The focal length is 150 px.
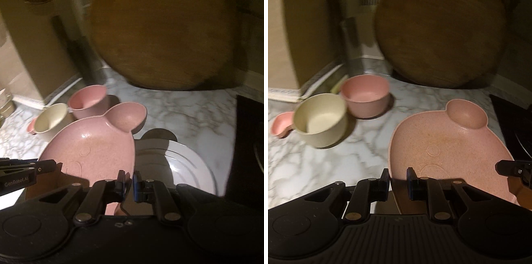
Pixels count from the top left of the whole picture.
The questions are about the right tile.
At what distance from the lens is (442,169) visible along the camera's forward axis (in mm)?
176

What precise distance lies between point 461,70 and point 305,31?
42.4 cm

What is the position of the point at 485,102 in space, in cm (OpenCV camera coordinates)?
(29.2, -10.3, 45.1)

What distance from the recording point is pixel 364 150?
0.284 metres

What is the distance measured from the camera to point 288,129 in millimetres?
281

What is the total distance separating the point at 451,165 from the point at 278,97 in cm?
39.8

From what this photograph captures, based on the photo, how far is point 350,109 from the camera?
30.7 centimetres

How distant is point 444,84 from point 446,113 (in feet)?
0.934

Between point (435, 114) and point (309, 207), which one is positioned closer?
point (309, 207)

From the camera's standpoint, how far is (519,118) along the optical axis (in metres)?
0.413

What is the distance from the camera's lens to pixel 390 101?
1.273 feet

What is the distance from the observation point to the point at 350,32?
1.118 ft

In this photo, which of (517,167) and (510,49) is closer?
(517,167)

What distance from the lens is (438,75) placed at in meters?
0.419

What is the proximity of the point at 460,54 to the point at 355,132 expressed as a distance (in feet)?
1.135

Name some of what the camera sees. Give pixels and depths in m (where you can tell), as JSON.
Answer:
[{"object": "cream bowl", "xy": [322, 120], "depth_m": 0.317}, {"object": "small pink dish", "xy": [281, 123], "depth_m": 0.292}, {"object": "pink speckled plate", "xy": [444, 146], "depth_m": 0.191}, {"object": "big round wooden board", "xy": [440, 40], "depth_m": 0.332}, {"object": "pink bowl", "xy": [365, 95], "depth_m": 0.380}, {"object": "black stove", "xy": [531, 132]}]

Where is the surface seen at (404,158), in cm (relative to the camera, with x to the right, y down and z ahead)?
(0.5, 2.9, 16.7)

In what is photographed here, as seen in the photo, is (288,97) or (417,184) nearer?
(417,184)
